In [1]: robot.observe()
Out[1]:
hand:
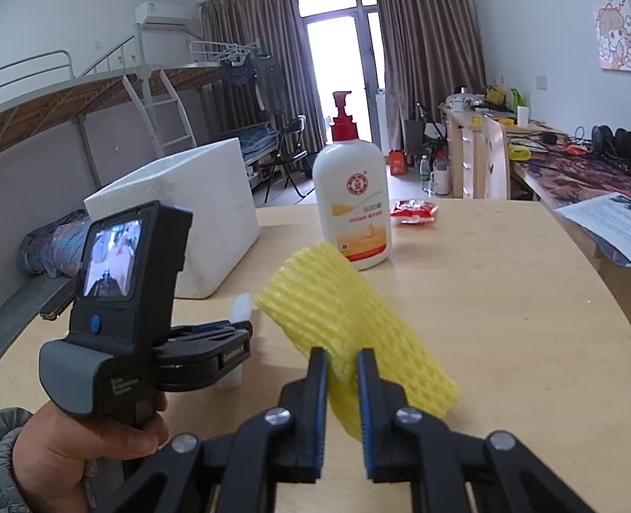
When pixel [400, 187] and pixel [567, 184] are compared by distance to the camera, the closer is pixel [567, 184].
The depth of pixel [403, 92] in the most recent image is 3.0 meters.
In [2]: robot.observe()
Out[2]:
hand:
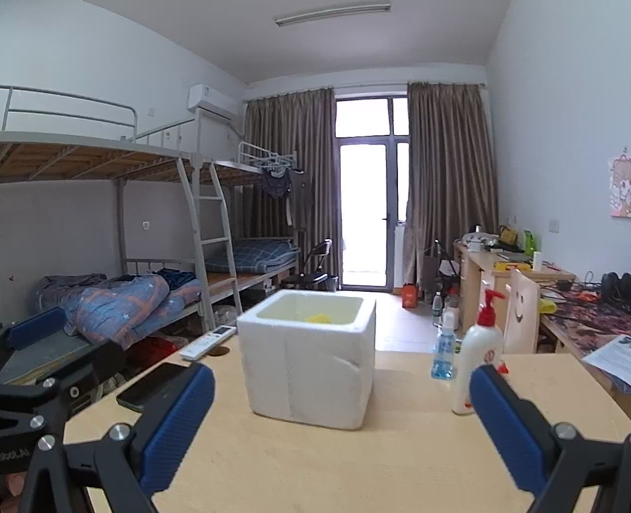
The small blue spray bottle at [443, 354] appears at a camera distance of 0.5 meters.
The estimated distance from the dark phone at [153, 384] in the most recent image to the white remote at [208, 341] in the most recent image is 0.2 meters.
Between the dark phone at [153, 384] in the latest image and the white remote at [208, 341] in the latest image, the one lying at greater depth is the white remote.
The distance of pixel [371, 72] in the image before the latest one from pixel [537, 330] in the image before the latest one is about 3.7 meters.
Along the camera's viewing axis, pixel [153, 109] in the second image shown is 2.6 meters out.
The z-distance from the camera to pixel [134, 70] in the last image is 2.2 meters.
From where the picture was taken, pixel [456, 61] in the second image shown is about 3.1 meters away.
